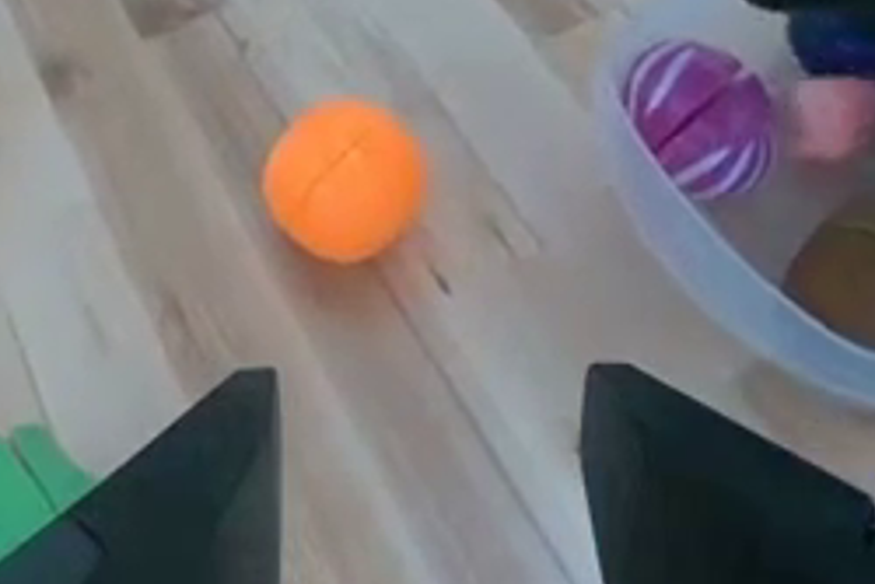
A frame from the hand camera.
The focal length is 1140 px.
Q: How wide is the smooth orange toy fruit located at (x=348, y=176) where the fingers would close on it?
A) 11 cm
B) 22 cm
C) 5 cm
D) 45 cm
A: C
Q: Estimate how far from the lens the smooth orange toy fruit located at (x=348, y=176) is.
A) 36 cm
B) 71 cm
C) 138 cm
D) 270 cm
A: A
